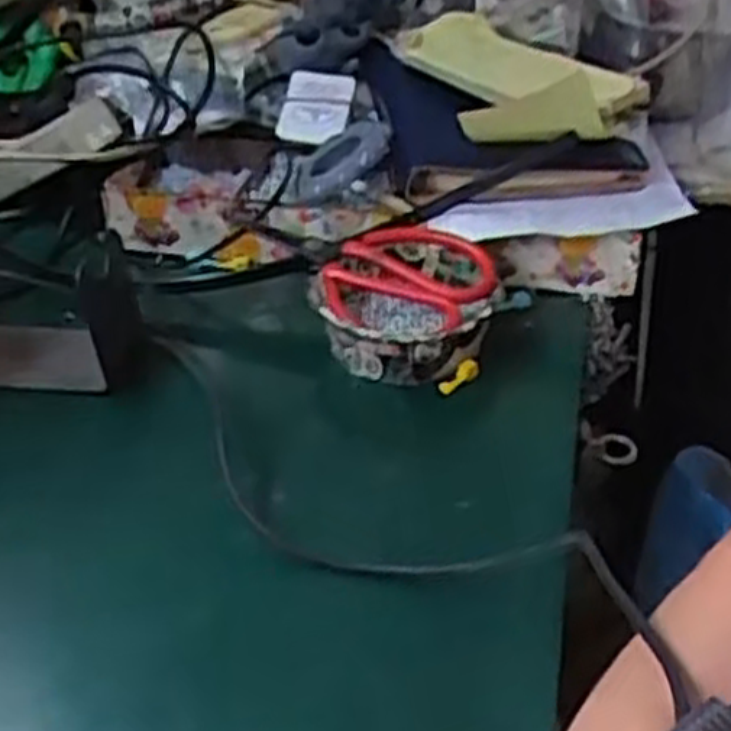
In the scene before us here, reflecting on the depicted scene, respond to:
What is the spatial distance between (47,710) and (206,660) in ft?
0.234

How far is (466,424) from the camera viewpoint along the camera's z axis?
0.666 metres

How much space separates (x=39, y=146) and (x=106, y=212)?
0.065 m

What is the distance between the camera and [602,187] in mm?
802

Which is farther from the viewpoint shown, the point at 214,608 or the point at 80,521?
the point at 80,521

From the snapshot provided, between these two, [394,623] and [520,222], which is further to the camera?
[520,222]

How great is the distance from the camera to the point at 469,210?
0.759m

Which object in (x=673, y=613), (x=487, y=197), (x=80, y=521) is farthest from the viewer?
(x=487, y=197)

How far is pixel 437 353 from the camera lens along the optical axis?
0.677m

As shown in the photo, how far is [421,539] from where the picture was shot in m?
0.569

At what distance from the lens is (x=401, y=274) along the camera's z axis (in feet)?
2.419

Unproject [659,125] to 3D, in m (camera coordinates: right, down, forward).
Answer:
(0.242, -0.197, 0.916)

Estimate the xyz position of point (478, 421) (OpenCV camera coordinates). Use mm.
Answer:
(68, 34, 668)

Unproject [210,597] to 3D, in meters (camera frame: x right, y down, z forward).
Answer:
(-0.075, 0.112, 0.540)

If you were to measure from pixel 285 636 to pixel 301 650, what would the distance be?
0.012 m

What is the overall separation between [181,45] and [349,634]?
23.76 inches

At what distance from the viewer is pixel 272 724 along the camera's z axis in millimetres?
480

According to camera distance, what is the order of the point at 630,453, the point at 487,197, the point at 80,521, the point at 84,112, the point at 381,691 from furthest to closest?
the point at 84,112, the point at 487,197, the point at 630,453, the point at 80,521, the point at 381,691

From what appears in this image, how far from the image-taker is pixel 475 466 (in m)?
0.625

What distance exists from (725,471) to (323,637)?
588 mm

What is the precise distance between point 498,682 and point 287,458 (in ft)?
0.633

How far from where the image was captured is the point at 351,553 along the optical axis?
561 millimetres

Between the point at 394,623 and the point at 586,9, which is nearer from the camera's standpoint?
the point at 394,623
